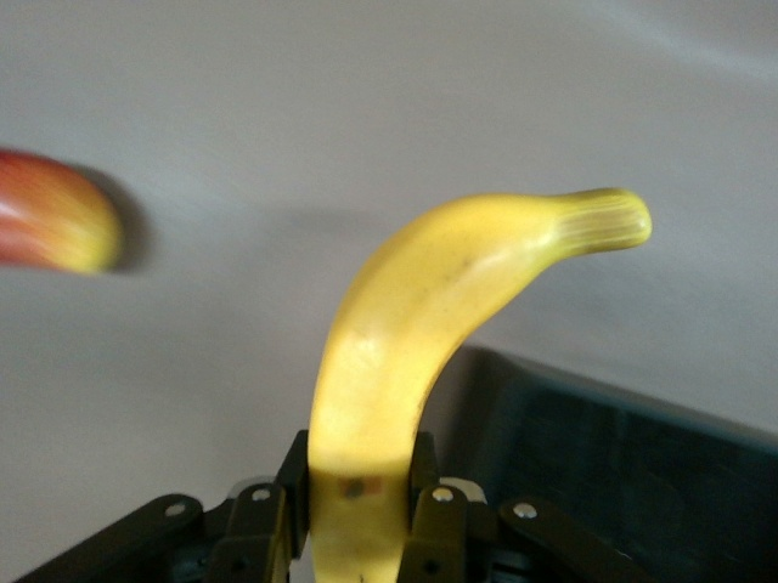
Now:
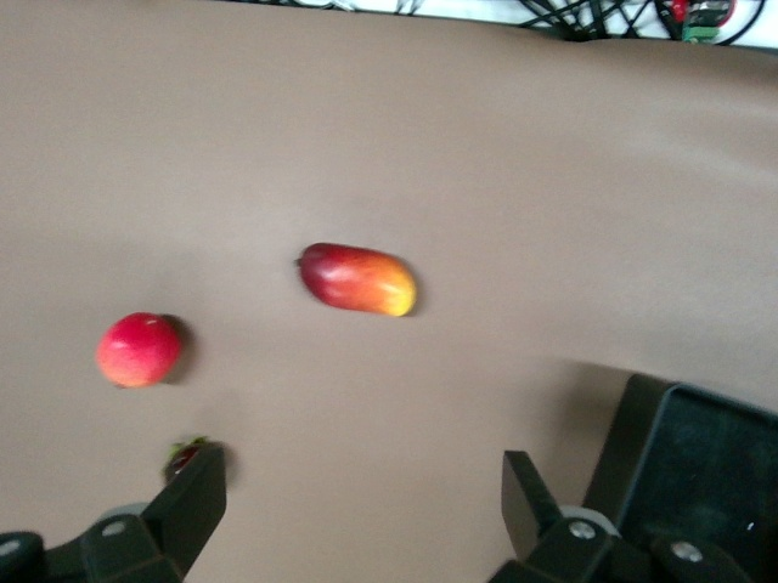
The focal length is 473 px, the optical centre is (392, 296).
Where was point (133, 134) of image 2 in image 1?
out of view
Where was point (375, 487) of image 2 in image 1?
hidden
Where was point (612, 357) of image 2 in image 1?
hidden
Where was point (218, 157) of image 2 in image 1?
out of view
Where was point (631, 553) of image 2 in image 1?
on the gripper
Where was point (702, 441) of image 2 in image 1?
[560, 436]
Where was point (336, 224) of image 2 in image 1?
out of view
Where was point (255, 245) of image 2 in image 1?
out of view
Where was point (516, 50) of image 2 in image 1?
out of view
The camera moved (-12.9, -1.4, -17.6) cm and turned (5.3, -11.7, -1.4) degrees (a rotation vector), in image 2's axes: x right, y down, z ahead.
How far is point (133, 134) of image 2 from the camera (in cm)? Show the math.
Same point in image 1: out of view, so can't triangulate
Depth by eye ≈ 53.9 cm
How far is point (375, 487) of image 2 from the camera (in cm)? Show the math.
Same point in image 1: hidden, so can't triangulate
Depth by eye ≈ 50.9 cm
